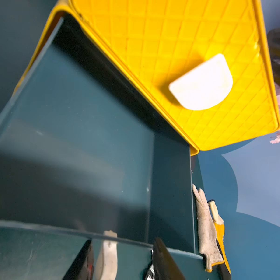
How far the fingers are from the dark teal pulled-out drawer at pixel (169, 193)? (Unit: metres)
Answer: 0.109
